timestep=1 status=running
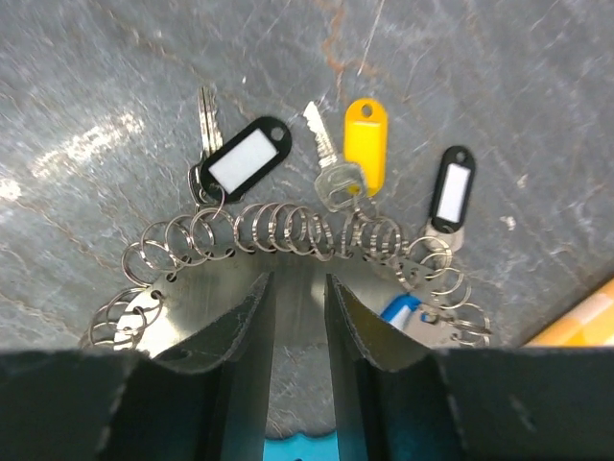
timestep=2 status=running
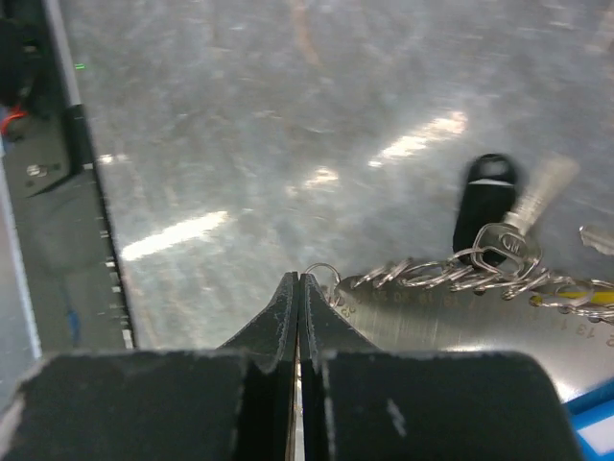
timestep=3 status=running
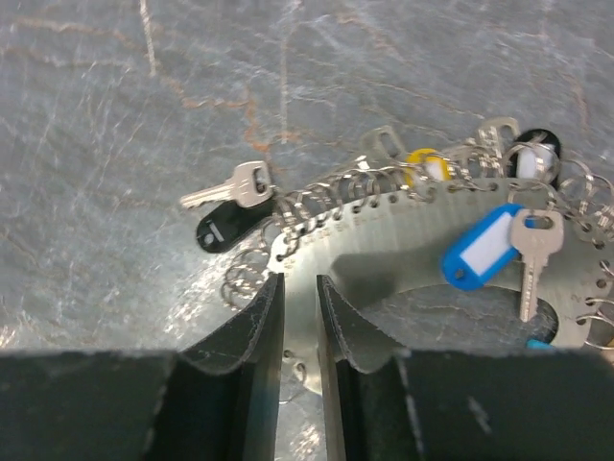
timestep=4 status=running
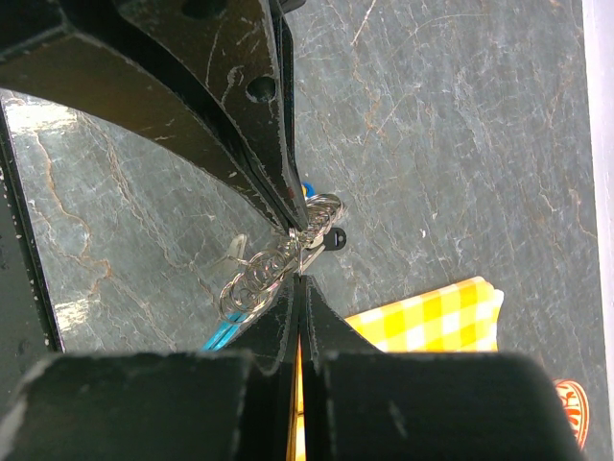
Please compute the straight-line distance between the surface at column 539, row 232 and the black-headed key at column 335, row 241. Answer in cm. A straight line from the surface at column 539, row 232 to the black-headed key at column 335, row 241 would be 32.3 centimeters long.
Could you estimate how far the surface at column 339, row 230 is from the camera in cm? The surface at column 339, row 230 lies at roughly 36.4 centimeters from the camera.
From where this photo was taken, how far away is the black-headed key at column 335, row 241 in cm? The black-headed key at column 335, row 241 has a depth from the camera of 36.2 centimeters.
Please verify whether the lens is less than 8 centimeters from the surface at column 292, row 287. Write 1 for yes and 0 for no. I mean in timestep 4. 0
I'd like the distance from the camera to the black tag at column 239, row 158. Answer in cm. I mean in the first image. The z-distance from the camera to the black tag at column 239, row 158 is 16.7 centimeters.
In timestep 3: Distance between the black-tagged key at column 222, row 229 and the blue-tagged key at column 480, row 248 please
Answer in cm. Going straight from the black-tagged key at column 222, row 229 to the blue-tagged key at column 480, row 248 covers 12.9 centimeters.
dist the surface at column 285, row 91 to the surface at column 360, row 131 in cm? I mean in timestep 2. The vector from the surface at column 285, row 91 to the surface at column 360, row 131 has a length of 4.8 centimeters.
